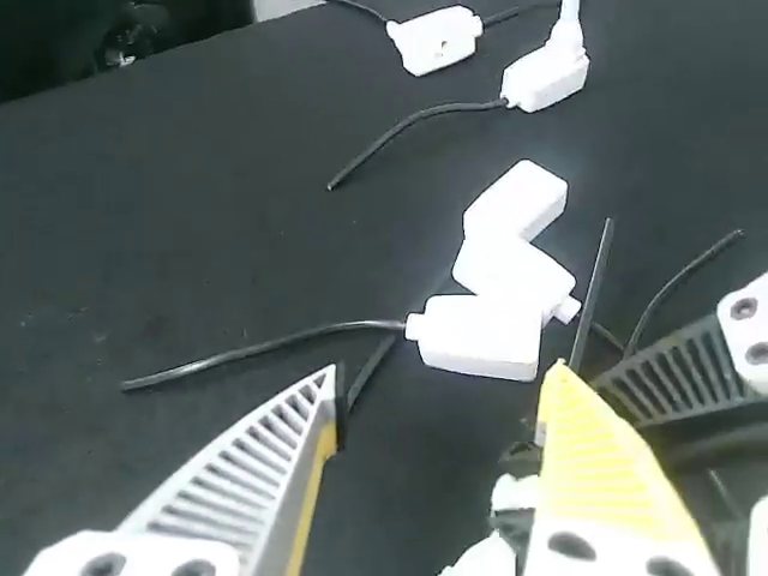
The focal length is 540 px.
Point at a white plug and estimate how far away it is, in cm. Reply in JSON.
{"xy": [438, 39], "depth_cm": 34.5}
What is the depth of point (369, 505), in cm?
20.4
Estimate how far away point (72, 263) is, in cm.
27.9
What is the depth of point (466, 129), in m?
0.313
